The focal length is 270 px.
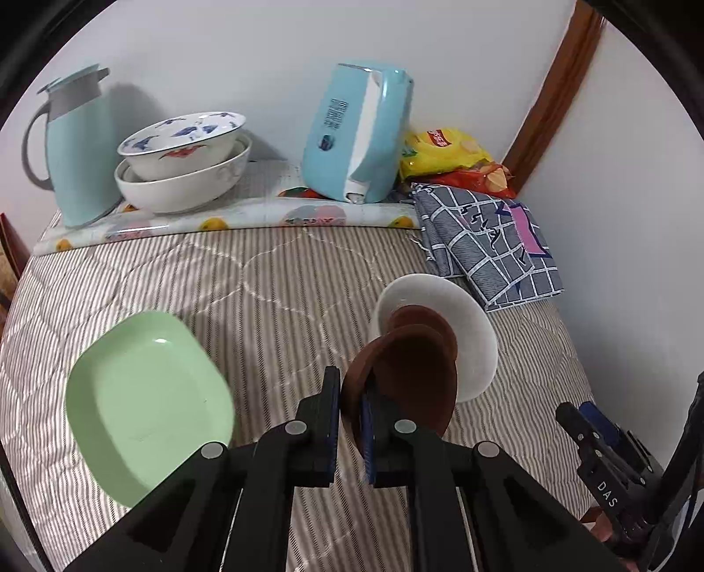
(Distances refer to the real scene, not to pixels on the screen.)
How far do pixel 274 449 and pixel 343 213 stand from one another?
11.97 inches

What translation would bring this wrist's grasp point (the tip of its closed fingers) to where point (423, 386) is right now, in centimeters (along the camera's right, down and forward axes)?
(3.9, 0.7, 0.1)

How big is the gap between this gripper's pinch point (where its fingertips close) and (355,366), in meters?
0.021

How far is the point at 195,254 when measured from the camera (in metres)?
0.270

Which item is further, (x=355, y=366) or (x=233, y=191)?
(x=233, y=191)

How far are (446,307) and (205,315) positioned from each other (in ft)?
0.776

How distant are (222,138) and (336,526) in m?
0.397

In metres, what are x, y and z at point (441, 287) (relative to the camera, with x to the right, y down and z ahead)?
(0.091, -0.018, 0.251)

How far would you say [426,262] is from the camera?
0.350 m

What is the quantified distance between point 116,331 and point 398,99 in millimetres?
346

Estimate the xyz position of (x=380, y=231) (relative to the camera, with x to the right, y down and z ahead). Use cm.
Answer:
(4.5, -10.2, 36.0)

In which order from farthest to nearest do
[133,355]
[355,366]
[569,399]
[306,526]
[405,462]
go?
[569,399]
[133,355]
[306,526]
[355,366]
[405,462]

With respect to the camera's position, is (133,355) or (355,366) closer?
(355,366)

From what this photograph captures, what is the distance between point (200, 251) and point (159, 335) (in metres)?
0.124

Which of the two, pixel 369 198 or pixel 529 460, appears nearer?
pixel 529 460

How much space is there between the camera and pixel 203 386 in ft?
0.601

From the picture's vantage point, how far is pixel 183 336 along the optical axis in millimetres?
185

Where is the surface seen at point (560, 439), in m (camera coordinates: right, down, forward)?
(0.283, 0.177, 0.244)

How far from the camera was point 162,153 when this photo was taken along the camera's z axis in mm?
203

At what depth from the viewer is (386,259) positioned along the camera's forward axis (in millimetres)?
334

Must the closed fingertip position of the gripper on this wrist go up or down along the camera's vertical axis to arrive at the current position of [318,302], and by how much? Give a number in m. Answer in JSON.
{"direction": "up", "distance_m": 0.039}

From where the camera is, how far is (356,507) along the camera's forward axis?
0.175 meters

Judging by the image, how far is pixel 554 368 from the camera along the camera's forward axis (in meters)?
0.307

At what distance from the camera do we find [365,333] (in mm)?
268

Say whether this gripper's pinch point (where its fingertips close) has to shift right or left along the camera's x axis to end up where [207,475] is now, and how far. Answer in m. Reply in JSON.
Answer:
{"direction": "left", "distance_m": 0.035}

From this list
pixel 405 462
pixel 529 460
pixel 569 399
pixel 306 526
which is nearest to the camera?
pixel 405 462

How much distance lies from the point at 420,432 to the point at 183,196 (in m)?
0.316
